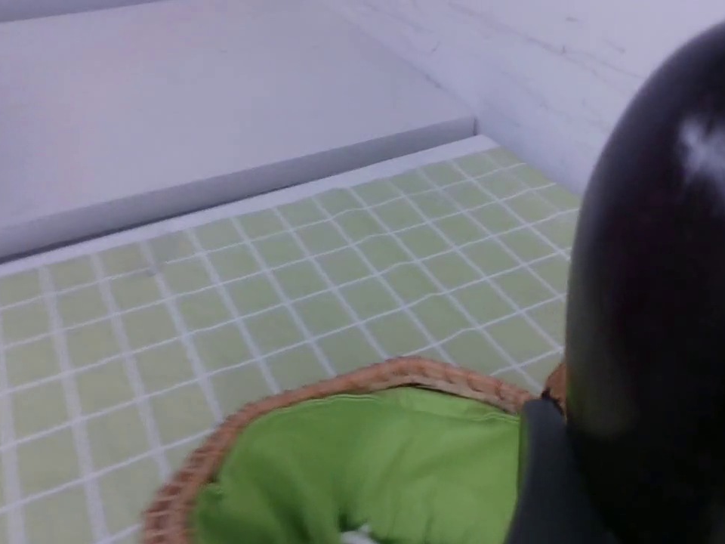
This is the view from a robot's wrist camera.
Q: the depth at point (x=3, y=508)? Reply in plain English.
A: Estimated at 422 millimetres.
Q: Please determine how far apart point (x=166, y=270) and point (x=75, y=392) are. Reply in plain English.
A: I get 147 millimetres.
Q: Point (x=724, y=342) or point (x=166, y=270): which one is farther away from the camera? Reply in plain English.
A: My answer is point (x=166, y=270).
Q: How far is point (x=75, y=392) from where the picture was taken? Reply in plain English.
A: That's 503 millimetres.
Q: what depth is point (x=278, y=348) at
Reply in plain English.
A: Approximately 529 millimetres.
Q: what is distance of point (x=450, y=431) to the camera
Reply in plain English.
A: Roughly 304 millimetres from the viewpoint.
